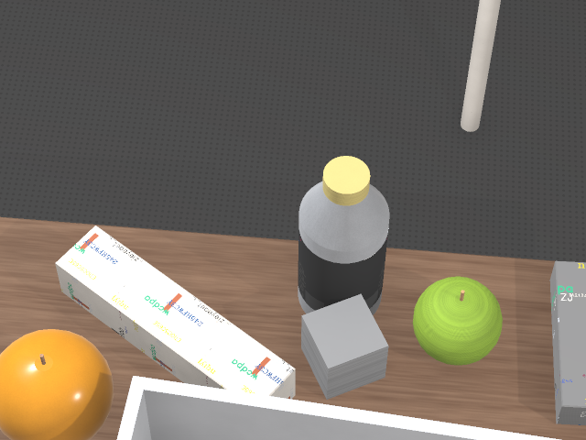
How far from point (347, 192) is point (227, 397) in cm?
14.9

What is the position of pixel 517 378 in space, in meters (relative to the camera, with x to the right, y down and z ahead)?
(0.155, 0.109, 1.053)

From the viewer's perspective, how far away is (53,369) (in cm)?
97.0

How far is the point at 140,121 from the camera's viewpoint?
2.274 m

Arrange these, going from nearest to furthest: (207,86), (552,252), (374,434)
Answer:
(374,434) → (552,252) → (207,86)

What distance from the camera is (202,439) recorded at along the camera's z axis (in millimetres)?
1007

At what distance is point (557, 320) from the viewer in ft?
3.451

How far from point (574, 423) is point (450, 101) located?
1307mm

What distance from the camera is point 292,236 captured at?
2160 millimetres

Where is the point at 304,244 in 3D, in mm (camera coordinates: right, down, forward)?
(8, 16, 1012)

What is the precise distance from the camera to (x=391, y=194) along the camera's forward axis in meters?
2.201

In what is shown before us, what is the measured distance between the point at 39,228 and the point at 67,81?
1226 millimetres

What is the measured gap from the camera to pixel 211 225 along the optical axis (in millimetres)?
2170

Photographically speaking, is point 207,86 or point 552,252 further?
point 207,86

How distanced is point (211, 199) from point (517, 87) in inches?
19.80

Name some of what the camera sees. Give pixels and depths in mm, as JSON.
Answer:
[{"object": "cube", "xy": [343, 346], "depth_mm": 1015}, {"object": "bottle", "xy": [342, 237], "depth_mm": 987}]

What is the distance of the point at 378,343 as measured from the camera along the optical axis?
1.017m

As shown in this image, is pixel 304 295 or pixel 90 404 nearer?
pixel 90 404
